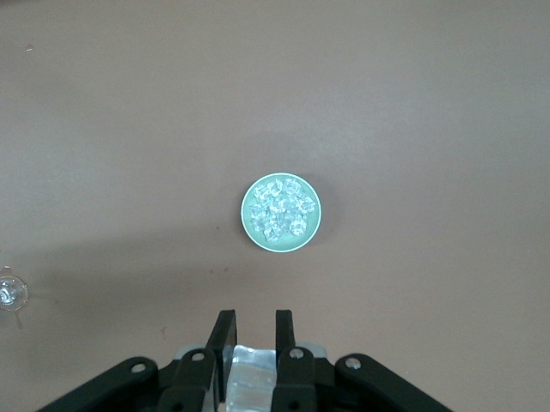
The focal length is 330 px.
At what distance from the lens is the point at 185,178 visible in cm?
60.1

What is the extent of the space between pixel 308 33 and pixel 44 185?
21.64 inches

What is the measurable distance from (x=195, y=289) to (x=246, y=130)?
30.8 centimetres

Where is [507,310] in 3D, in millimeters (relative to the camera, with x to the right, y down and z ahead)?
(432, 193, 617)

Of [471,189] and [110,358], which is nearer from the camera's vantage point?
[471,189]

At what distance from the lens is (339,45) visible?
574mm

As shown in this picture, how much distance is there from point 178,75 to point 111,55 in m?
0.12

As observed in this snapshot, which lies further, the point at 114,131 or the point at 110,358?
the point at 110,358

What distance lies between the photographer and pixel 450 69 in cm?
57.5

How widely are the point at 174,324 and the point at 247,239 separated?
0.22 metres

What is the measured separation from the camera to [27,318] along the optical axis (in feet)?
2.08

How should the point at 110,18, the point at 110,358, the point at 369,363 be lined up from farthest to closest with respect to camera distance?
the point at 110,358 > the point at 110,18 > the point at 369,363

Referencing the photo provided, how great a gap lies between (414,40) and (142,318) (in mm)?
706

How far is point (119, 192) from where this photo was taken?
1.988ft

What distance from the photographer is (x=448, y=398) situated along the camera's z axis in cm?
63.8

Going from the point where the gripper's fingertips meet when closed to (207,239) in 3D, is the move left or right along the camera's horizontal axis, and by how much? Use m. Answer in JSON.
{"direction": "left", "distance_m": 0.117}

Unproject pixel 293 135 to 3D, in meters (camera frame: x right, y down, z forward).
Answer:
(0.029, -0.128, 0.591)

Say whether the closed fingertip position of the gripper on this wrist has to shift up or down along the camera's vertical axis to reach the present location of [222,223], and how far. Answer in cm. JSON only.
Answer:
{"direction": "up", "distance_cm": 3.0}

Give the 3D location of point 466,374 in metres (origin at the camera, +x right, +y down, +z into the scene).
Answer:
(0.363, 0.322, 0.632)

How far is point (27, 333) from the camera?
25.07 inches

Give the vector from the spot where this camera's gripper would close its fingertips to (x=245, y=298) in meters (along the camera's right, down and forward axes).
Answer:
(-0.048, 0.111, 0.459)

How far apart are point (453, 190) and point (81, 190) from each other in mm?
677

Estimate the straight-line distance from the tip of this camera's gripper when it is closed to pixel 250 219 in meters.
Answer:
0.42

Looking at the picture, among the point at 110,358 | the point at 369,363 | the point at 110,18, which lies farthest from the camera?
the point at 110,358

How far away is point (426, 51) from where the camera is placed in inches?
22.52

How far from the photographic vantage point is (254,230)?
1.889 ft

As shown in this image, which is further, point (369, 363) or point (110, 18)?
point (110, 18)
